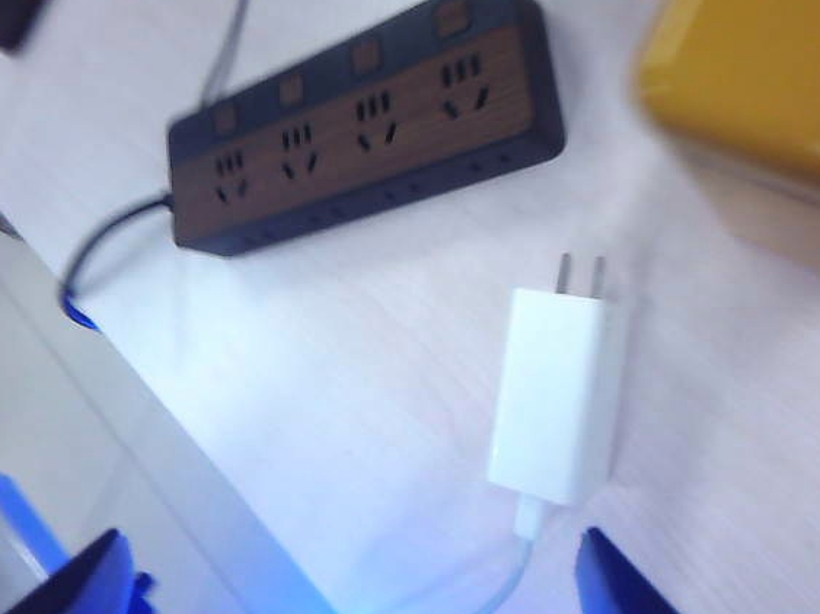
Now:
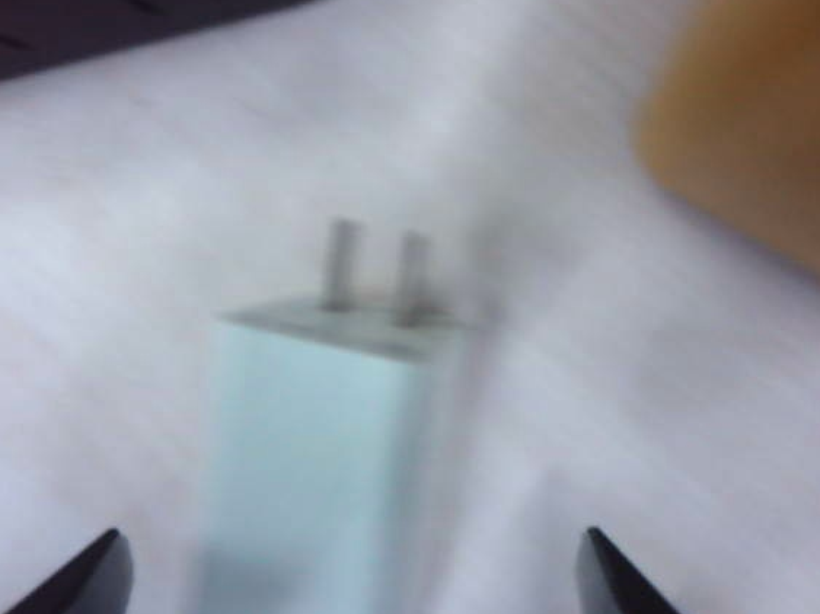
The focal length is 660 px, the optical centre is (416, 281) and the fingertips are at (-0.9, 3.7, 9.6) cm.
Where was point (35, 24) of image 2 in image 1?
[429, 178]
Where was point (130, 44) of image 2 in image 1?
[467, 184]
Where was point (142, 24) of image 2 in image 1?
[475, 175]
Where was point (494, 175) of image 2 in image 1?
[643, 232]
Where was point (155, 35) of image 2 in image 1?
[478, 180]
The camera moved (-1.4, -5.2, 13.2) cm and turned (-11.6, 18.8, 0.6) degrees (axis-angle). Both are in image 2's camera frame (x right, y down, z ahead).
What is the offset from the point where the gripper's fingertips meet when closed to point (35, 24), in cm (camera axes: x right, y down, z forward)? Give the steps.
Match in image 1: (429, 178)
Lens distortion: small
Without the rotation = (429, 178) rotated by (11.6, -18.8, -0.6) degrees = (197, 25)
Parallax in x = 197 - 35 = 162 px
Pixels from centre = 197 - 416 = -219 px
Depth = (focal length × move right - pixels from centre × move ahead) / parallax = (660 × (-1.4) - (-219) × 13.2) / 162 = (-924 - (-2890.8)) / 162 = 1966.8 / 162 = 12.1 cm
Right of the camera = (x - centre x) × depth / focal length = (35 - 416) × 12.1 / 660 = -7.0 cm
Down from the camera = (y - centre y) × depth / focal length = (24 - 281) × 12.1 / 660 = -4.7 cm
From the fingertips = (right, down, depth) - fingertips = (-7.0, -4.7, 12.1) - (-0.9, 3.7, 9.6) = (-6.1, -8.4, 2.5) cm
Between the fingers? no
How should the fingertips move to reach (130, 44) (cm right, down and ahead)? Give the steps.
Match in image 1: (467, 184)
Lens distortion: small
Without the rotation = (467, 184) rotated by (11.6, -18.8, -0.6) degrees = (241, 35)
Parallax in x = 241 - 130 = 111 px
Pixels from centre = 241 - 416 = -175 px
Depth = (focal length × move right - pixels from centre × move ahead) / parallax = (660 × (-1.4) - (-175) × 13.2) / 111 = (-924 - (-2310)) / 111 = 1386 / 111 = 12.5 cm
Right of the camera = (x - centre x) × depth / focal length = (130 - 416) × 12.5 / 660 = -5.4 cm
Down from the camera = (y - centre y) × depth / focal length = (44 - 281) × 12.5 / 660 = -4.5 cm
From the fingertips = (right, down, depth) - fingertips = (-5.4, -4.5, 12.5) - (-0.9, 3.7, 9.6) = (-4.5, -8.2, 2.9) cm
Between the fingers? no
